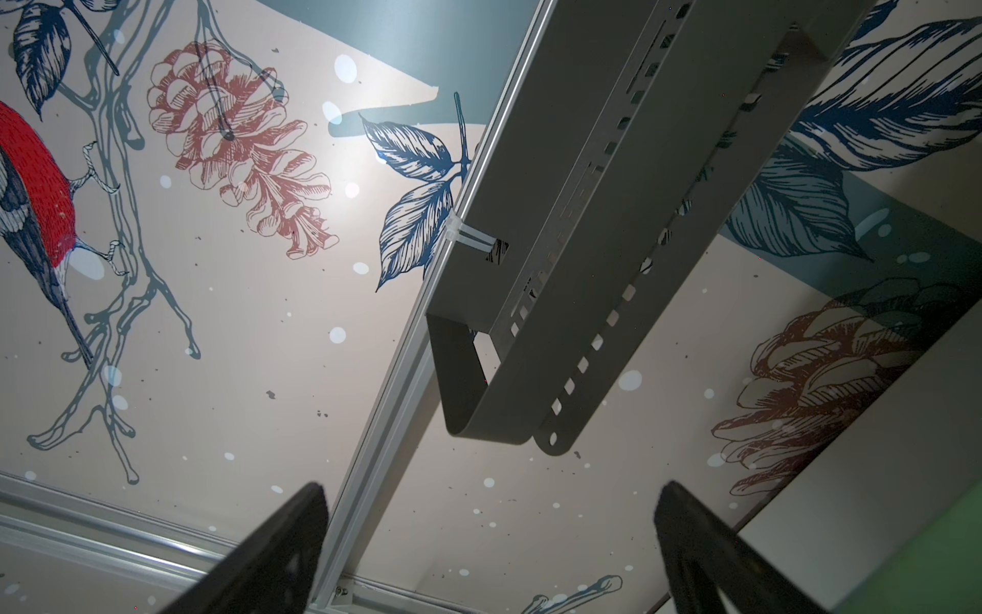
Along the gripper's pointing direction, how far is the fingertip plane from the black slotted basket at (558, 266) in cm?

5.6 cm

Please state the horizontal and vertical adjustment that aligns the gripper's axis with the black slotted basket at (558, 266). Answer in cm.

2.7 cm to the right, 4.1 cm up

